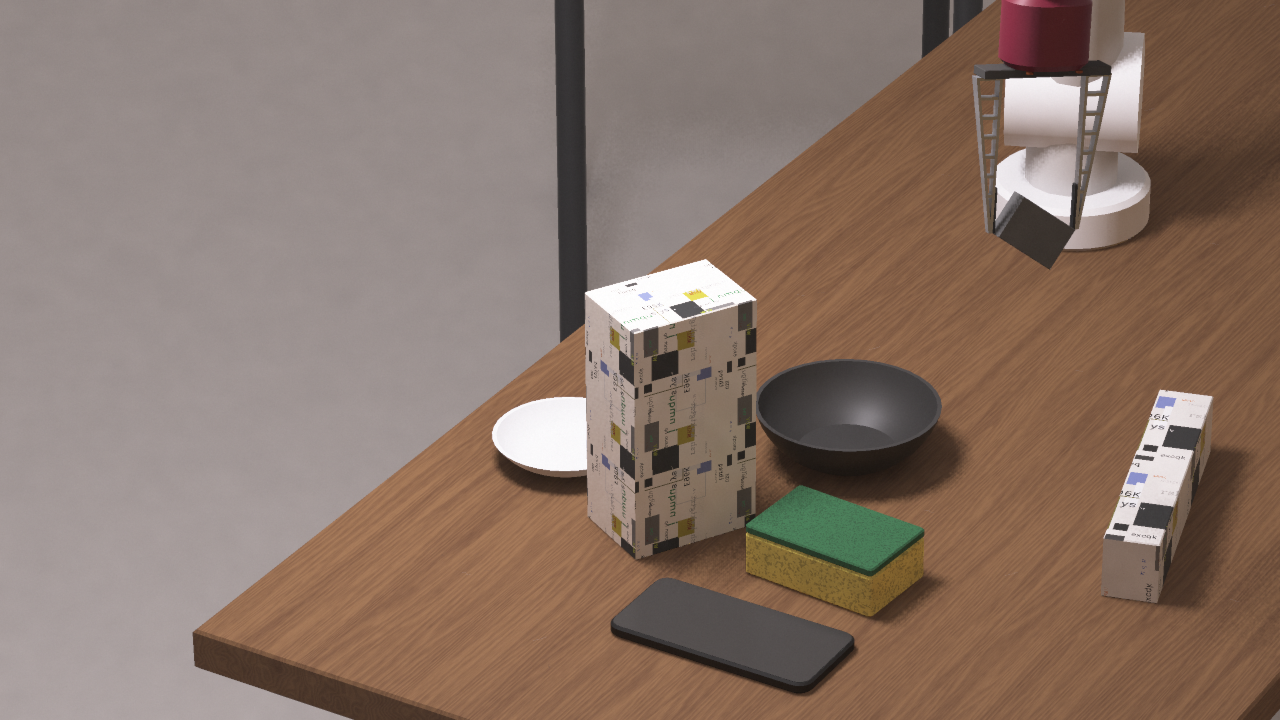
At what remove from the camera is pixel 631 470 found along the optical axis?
317.6 centimetres

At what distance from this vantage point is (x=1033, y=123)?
355.7cm

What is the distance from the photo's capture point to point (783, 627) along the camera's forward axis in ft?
10.223

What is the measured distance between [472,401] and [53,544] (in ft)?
1.532

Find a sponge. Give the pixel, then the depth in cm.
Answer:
(834, 550), 314.3 cm

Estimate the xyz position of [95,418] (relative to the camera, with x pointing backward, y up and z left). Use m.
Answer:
(-4.699, -0.057, 0.531)

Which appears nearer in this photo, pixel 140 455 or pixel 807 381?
pixel 807 381

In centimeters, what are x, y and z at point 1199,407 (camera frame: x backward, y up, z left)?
(-329.1, -3.2, -38.2)

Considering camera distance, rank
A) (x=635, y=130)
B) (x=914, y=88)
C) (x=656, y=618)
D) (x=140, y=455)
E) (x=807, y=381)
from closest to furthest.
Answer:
(x=656, y=618) → (x=807, y=381) → (x=914, y=88) → (x=140, y=455) → (x=635, y=130)

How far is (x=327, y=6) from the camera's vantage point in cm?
553.6

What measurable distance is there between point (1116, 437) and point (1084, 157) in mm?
308

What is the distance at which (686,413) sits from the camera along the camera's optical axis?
317.3cm

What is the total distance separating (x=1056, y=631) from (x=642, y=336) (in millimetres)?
330

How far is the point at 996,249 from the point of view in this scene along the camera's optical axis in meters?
3.593

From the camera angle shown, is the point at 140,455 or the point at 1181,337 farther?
the point at 140,455

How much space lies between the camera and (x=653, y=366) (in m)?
3.142

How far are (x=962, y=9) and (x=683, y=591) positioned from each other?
152.6 centimetres

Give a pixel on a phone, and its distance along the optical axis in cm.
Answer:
(733,635), 310.8 cm

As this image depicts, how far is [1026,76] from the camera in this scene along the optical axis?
3.046 metres
